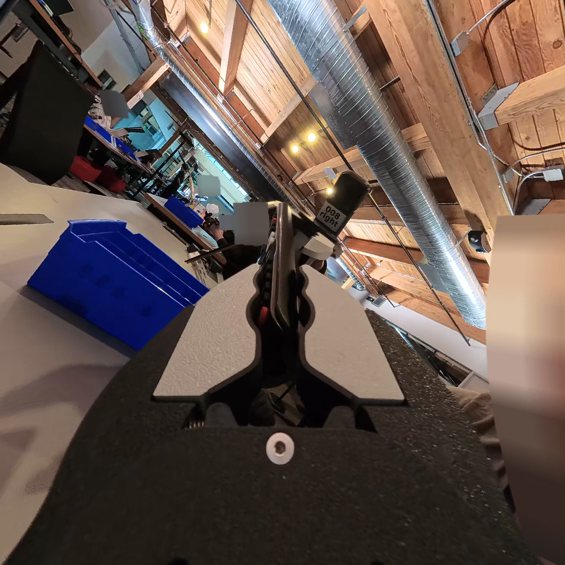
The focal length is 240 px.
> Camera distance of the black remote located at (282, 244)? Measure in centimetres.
roughly 14.7 centimetres
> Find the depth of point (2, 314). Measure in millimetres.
roughly 252 millimetres
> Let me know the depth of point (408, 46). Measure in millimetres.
roughly 1785 millimetres
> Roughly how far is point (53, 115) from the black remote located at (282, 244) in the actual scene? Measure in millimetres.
roughly 1414 millimetres
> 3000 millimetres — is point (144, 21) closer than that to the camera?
no
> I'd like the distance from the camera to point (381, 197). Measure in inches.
roughly 173.9 inches
